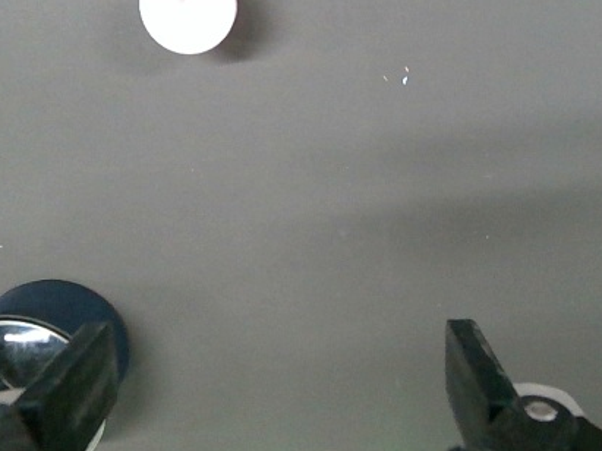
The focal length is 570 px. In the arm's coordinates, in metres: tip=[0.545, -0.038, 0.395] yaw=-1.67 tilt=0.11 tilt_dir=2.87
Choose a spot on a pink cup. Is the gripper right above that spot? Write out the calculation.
Pink cup: at (188, 6)
Where the gripper would land: (315, 127)
Offset right in the image ≈ -0.101 m
Offset up in the image ≈ 0.116 m
Image right, in the arm's axes = (cos(yaw), sin(yaw)) = (cos(-1.67), sin(-1.67)) = (-0.099, -0.995)
Image up, in the arm's axes = (-sin(yaw), cos(yaw)) = (0.995, -0.099)
Move = offset right * image right + offset up * image up = -0.101 * (-0.099, -0.995) + 0.116 * (0.995, -0.099) = (0.125, 0.089) m
New position = tip + move = (0.545, -0.038) + (0.125, 0.089) = (0.670, 0.051) m
Length of the move = sqrt(0.125^2 + 0.089^2) = 0.153 m
Lined up (within 0.02 m)? 0.153 >= 0.02, so no
